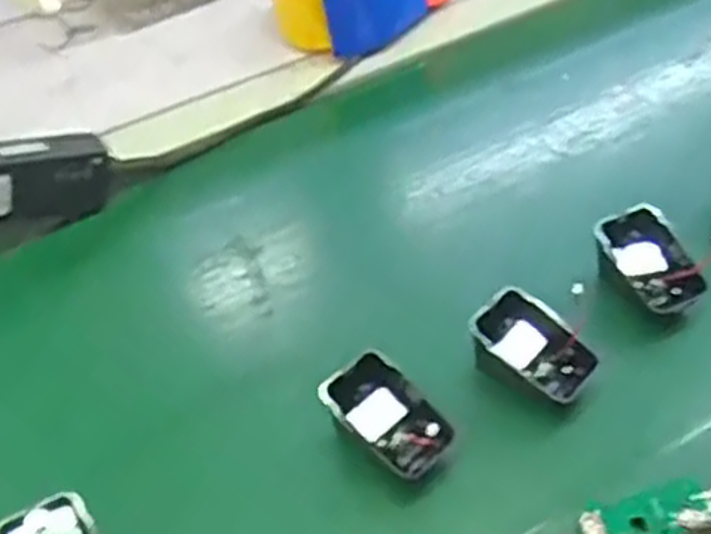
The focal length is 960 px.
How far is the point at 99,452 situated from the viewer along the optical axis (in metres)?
0.68

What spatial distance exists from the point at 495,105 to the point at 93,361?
1.249 ft

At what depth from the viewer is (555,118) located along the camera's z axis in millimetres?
770

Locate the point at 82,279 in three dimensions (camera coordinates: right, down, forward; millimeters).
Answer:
(-193, 9, 677)

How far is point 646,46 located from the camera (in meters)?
1.09

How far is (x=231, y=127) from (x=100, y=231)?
135 mm

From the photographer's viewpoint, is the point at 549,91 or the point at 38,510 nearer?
the point at 38,510

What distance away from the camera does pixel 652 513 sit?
48.1 centimetres

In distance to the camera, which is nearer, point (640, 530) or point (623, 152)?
point (640, 530)

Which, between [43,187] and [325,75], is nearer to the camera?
[43,187]

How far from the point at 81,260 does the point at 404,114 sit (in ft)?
1.04

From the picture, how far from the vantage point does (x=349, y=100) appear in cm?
80.6

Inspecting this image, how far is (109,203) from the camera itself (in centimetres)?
69.3

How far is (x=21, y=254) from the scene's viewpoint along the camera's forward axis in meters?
0.67

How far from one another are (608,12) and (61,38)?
541mm

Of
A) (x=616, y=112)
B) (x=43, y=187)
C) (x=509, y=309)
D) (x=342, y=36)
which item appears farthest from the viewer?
(x=342, y=36)

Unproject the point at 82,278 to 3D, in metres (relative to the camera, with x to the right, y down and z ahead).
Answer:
(-0.193, 0.008, 0.678)

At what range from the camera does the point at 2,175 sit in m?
0.63

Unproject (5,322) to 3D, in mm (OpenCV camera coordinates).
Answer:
(-244, 39, 667)

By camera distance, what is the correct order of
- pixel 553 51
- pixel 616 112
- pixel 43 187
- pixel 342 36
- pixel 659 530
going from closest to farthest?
1. pixel 659 530
2. pixel 43 187
3. pixel 616 112
4. pixel 342 36
5. pixel 553 51

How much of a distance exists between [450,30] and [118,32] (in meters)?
0.31

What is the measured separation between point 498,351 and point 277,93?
31.8cm

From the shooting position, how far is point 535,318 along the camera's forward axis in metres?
0.56
